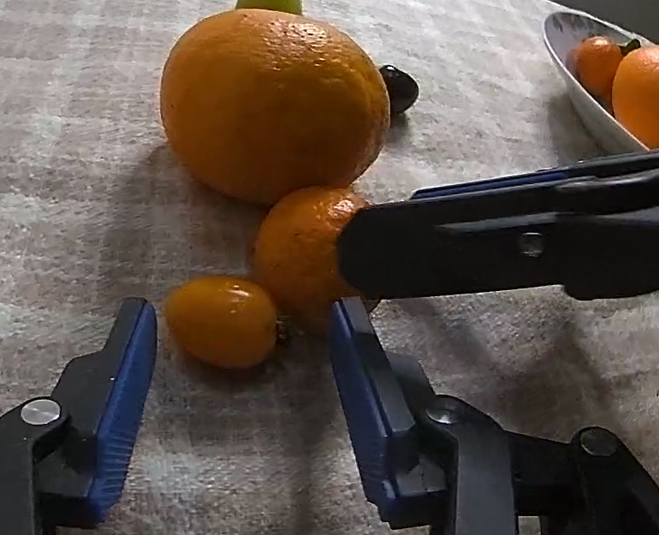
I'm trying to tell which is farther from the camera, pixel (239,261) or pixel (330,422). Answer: pixel (239,261)
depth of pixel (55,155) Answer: about 15.5 cm
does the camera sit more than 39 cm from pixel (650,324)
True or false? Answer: false
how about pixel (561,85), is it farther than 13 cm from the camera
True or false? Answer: true
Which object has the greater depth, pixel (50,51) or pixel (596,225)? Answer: pixel (50,51)
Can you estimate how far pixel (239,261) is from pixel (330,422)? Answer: about 5.5 cm
